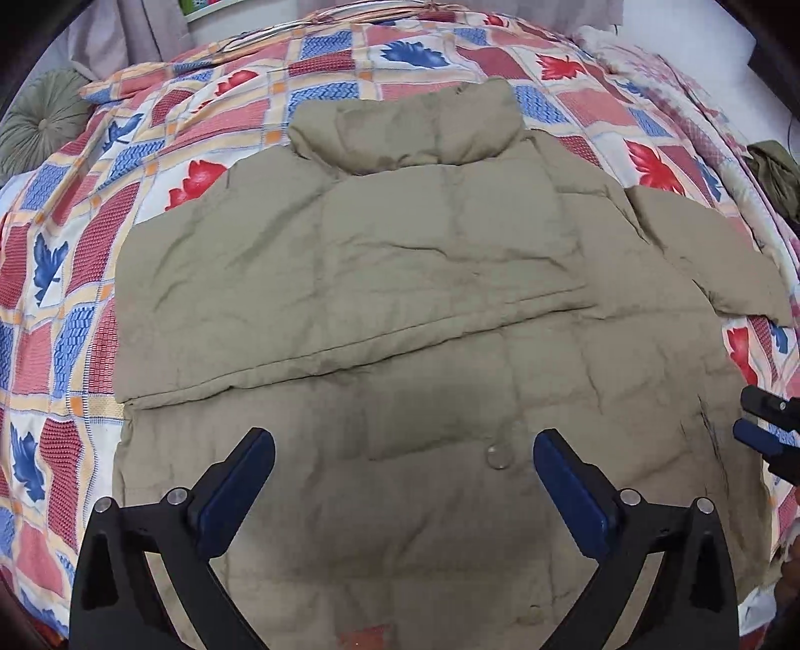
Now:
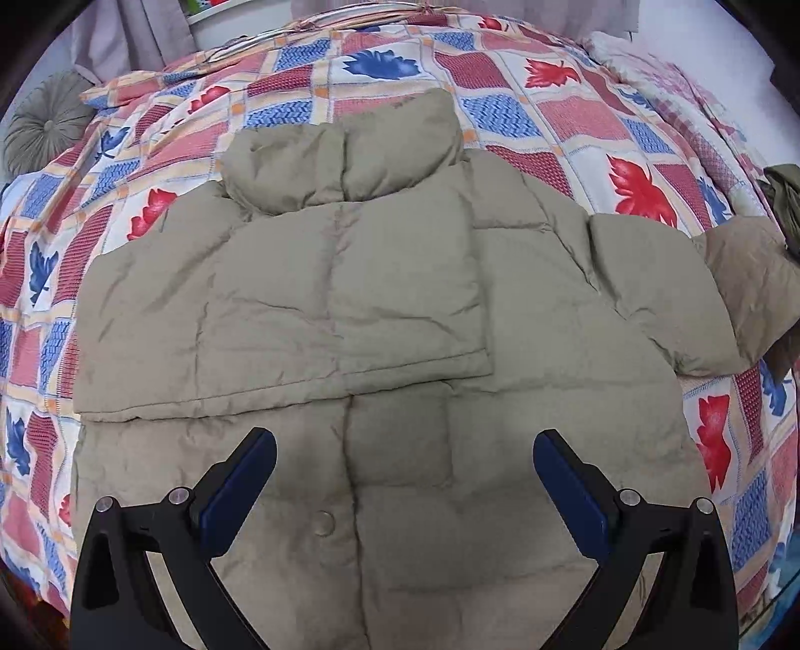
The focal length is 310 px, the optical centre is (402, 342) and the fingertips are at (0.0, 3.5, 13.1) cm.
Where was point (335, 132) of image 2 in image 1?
[419, 104]
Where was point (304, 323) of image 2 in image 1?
[447, 262]
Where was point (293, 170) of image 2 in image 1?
[387, 133]
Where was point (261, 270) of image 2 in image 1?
[381, 217]
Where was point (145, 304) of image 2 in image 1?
[230, 258]
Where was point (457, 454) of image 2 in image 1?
[594, 369]
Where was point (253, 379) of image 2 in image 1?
[401, 318]
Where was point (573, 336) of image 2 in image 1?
[643, 276]
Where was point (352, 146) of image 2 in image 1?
[439, 117]
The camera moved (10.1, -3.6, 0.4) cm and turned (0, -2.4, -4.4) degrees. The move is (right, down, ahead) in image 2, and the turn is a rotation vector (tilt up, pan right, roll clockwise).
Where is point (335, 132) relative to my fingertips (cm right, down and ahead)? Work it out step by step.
Same point in image 1: (419, 104)
Lens distortion: too large to triangulate
Estimated depth ≈ 22.8 cm
Right of the camera ≈ -6.1 cm
Down from the camera ≈ -19.0 cm
Offset = (right, down, depth) − fingertips = (-6.1, -19.0, 22.8) − (0.0, 3.5, 13.1) = (-6.1, -22.5, 9.7) cm
Would closing now pinch that exact spot? no
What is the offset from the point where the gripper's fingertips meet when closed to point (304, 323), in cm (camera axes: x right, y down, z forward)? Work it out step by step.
Same point in image 1: (447, 262)
Lens distortion: small
With the camera's turn undone = (447, 262) rotated by (0, 2.4, 4.4) degrees = (466, 266)
Disparity in x = 466 − 304 = 162 px
Pixels from centre = 466 − 402 = 64 px
Depth = (focal length × move right − pixels from centre × move ahead) ÷ disparity = (310 × 10.1 − 64 × 0.4) ÷ 162 = (3131 − 25.6) ÷ 162 = 3105.4 ÷ 162 = 19.2 cm
Right of the camera ≈ -6.3 cm
Down from the camera ≈ -1.2 cm
Offset = (right, down, depth) − fingertips = (-6.3, -1.2, 19.2) − (0.0, 3.5, 13.1) = (-6.3, -4.7, 6.1) cm
Would closing now pinch that exact spot? no
